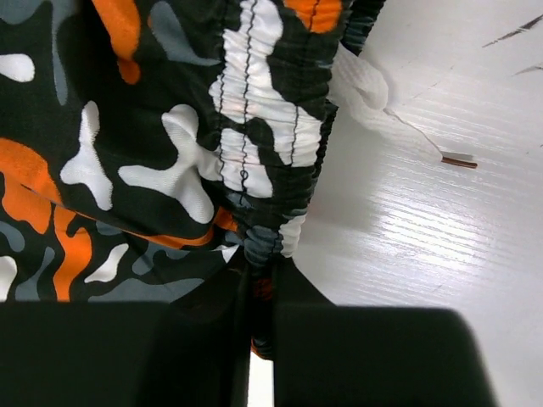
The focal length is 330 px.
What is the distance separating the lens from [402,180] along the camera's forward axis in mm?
127

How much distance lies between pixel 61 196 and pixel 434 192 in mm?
142

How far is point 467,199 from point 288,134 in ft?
0.254

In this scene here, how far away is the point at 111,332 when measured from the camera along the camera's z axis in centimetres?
3.2

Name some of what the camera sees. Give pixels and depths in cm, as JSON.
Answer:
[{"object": "gathered elastic waistband", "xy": [255, 127], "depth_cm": 9.5}, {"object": "small white label", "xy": [356, 80], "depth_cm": 11.1}]

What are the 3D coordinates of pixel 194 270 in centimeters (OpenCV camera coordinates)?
(-3.7, 3.1, 14.7)

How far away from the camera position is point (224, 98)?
9.5 cm

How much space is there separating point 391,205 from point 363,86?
48 millimetres

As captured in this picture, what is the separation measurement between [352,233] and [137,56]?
4.08 inches

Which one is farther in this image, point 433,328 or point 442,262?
point 442,262

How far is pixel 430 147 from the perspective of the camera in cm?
11.9

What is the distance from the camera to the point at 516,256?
0.130 metres

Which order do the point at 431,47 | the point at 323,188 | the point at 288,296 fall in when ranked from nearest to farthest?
the point at 288,296 → the point at 431,47 → the point at 323,188

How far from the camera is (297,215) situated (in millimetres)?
105

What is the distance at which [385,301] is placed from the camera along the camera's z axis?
153mm

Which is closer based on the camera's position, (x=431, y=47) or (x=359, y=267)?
(x=431, y=47)

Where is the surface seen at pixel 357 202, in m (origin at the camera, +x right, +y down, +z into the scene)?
(0.032, 0.000, 0.134)

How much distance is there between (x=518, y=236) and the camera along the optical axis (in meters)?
0.127
